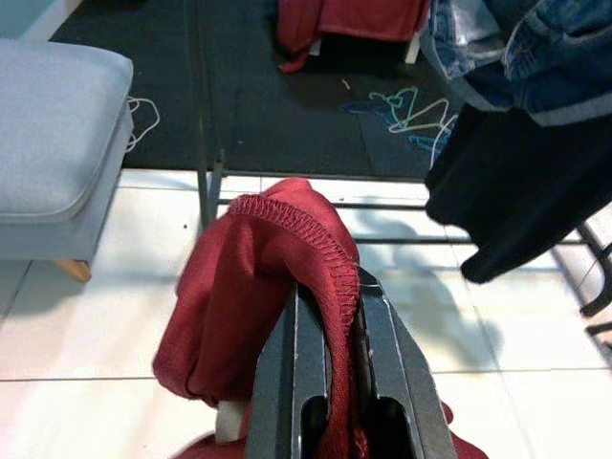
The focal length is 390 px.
viewer distance to pixel (239, 332): 11 centimeters.
viewer distance to pixel (267, 276): 10 centimeters.
viewer distance to pixel (110, 120): 79 centimeters.
viewer distance to pixel (96, 356): 78 centimeters.
viewer distance to pixel (89, 437): 69 centimeters.
viewer distance to pixel (91, 400): 73 centimeters.
d(pixel (354, 384), pixel (96, 356)): 86 centimeters.
